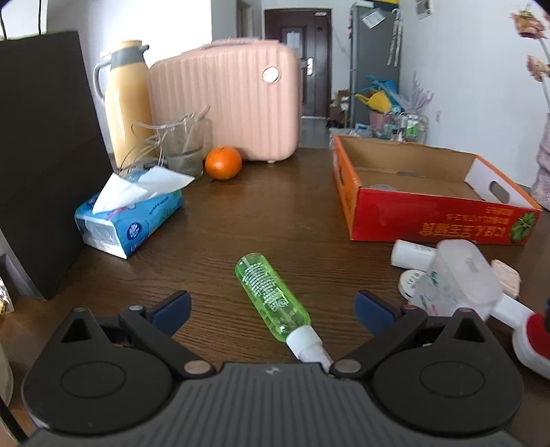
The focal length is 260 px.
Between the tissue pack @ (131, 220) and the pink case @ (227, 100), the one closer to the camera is the tissue pack.
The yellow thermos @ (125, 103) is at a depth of 451 millimetres.
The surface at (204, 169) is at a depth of 482 millimetres.
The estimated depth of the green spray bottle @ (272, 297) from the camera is 197 millimetres.
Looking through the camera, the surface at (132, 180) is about 336 millimetres away.
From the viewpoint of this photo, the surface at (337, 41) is 3473 millimetres away.
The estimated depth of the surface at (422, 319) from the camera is 81 millimetres.
